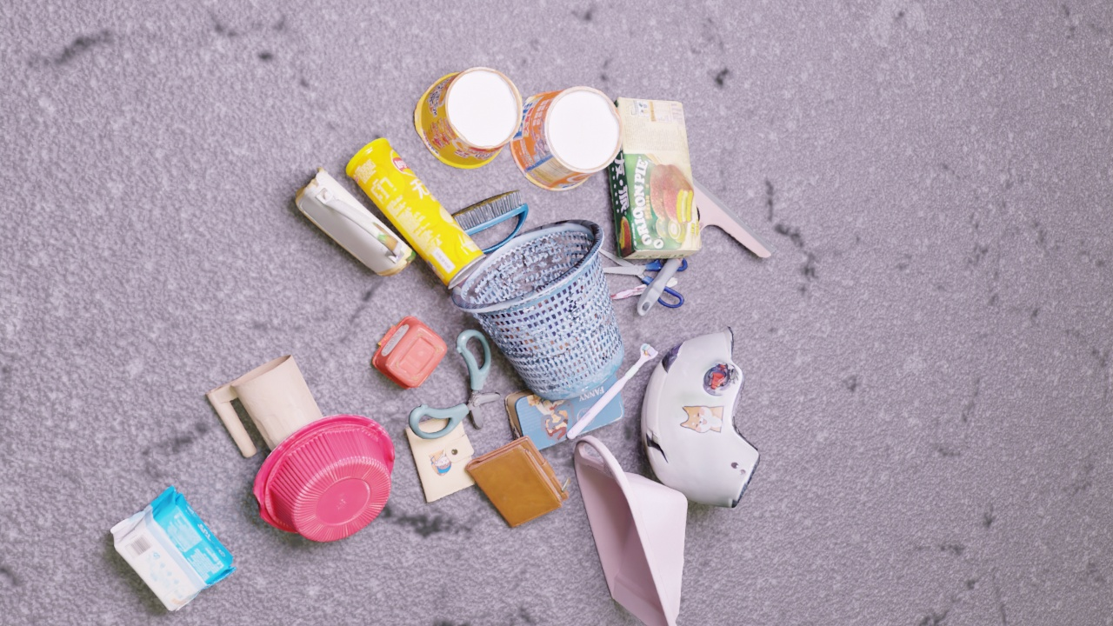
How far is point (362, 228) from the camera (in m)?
0.995
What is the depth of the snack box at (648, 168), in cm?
121.4
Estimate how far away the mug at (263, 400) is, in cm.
105.1
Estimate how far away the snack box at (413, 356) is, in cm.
111.0
